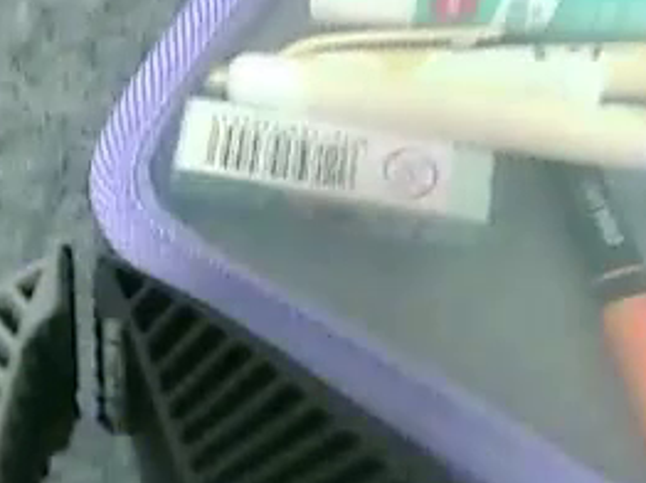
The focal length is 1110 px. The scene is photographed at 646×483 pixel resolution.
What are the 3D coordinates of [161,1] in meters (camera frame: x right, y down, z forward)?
(-0.035, -0.052, 0.238)

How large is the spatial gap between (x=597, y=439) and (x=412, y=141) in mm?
62

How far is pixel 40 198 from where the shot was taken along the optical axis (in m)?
0.215

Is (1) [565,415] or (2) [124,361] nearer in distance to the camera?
(2) [124,361]

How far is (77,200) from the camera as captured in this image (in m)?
0.216

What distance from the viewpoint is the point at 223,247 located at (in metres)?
0.216

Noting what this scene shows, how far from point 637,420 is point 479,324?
0.031 meters

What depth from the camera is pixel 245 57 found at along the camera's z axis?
0.698ft

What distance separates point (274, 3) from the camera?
24.1 cm

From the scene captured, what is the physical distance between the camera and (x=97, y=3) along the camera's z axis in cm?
23.5

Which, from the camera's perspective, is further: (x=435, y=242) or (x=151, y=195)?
(x=435, y=242)

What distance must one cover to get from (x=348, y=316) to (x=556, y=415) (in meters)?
0.040

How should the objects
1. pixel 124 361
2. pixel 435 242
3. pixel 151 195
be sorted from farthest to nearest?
pixel 435 242 > pixel 151 195 > pixel 124 361

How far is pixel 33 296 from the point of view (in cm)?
12.2

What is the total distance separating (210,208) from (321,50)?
0.126 ft

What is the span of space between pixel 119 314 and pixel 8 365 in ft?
0.060

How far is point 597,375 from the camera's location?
21.9 cm

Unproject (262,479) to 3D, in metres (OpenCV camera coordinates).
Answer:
(-0.005, 0.020, 0.098)

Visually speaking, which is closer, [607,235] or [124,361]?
[124,361]

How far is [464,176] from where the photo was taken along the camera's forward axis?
21.6cm

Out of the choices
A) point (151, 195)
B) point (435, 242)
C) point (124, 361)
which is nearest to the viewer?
point (124, 361)

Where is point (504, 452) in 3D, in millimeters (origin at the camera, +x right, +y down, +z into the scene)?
(29, 34, 197)

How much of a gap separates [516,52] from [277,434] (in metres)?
0.135
